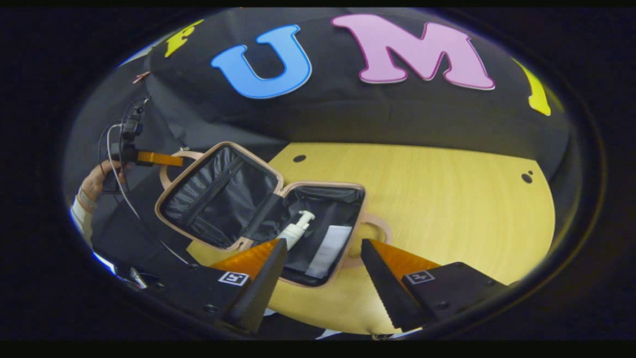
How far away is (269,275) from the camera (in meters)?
0.084

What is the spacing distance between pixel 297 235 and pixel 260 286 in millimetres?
284

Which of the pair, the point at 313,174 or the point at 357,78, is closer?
the point at 357,78

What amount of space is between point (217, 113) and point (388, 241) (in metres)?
0.691

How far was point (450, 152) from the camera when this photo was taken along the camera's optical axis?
17.34 inches

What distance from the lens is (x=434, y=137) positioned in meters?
0.423

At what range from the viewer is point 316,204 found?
41.7 centimetres

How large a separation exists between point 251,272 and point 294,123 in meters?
0.585

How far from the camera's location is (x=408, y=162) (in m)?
0.470

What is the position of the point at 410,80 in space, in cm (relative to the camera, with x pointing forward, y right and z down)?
(28.8, 24.1, -30.0)

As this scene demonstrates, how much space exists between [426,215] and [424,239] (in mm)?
72

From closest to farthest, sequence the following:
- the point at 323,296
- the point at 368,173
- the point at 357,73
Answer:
the point at 323,296, the point at 357,73, the point at 368,173

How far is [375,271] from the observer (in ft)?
0.329

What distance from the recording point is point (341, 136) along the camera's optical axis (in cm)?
59.9

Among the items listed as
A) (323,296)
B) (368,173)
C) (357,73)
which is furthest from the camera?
(368,173)

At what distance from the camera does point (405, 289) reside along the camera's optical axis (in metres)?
0.058

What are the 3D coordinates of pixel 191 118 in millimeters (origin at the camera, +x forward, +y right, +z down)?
(421, -473, -267)

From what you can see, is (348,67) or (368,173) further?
(368,173)

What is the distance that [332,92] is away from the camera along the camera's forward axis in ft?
1.406

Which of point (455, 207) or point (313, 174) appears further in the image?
point (313, 174)

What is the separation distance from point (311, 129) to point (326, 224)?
15.92 inches

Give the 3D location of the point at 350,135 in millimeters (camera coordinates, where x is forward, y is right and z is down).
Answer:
(578, 120, -183)

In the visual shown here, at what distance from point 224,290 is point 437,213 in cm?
43.6
